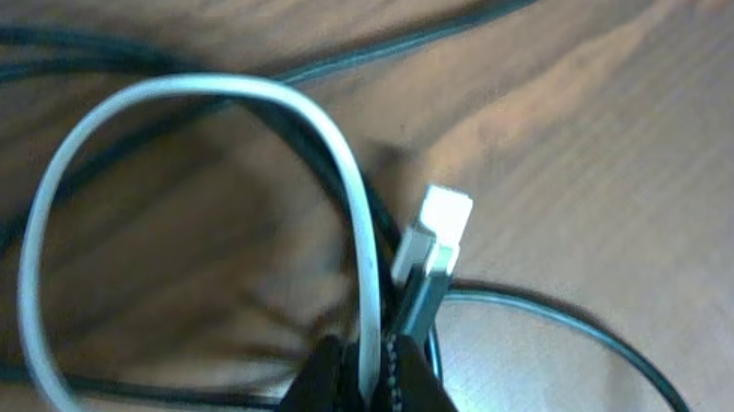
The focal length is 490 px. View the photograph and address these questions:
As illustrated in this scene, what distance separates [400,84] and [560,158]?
0.058 metres

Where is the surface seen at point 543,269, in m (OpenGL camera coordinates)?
(0.056, -0.020, -0.154)

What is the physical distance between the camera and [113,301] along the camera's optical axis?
12.5cm

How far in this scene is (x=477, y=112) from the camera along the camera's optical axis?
153 mm

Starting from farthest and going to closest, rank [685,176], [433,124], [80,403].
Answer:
[685,176], [433,124], [80,403]

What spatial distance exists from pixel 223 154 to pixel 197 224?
0.067 feet

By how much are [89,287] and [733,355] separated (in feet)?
0.670

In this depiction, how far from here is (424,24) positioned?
151mm

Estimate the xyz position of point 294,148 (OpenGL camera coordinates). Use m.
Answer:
(-0.021, 0.017, -0.139)

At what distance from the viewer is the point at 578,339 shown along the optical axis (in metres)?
0.155

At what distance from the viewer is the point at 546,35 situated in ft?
0.530

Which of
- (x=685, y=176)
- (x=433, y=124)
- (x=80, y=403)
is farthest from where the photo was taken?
(x=685, y=176)

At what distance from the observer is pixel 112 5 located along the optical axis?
130mm

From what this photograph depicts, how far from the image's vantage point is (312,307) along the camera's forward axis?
136 mm

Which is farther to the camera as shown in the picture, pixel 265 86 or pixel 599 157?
pixel 599 157

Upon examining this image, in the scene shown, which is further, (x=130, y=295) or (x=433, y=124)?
(x=433, y=124)

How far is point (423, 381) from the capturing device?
75 mm

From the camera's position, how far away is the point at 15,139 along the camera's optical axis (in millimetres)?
123

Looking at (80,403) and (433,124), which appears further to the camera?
(433,124)

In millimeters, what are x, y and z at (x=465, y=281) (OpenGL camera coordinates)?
(30, -23, -148)

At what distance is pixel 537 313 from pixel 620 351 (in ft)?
0.103

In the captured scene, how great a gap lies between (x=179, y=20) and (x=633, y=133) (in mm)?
150

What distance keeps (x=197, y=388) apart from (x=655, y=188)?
157 millimetres
